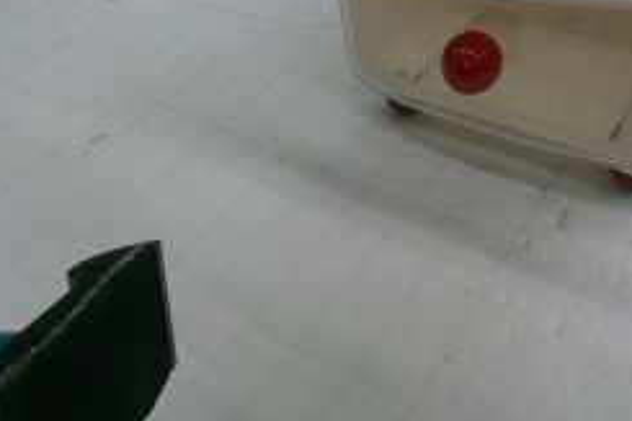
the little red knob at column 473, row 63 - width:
1.6 centimetres
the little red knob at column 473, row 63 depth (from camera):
15.4 centimetres
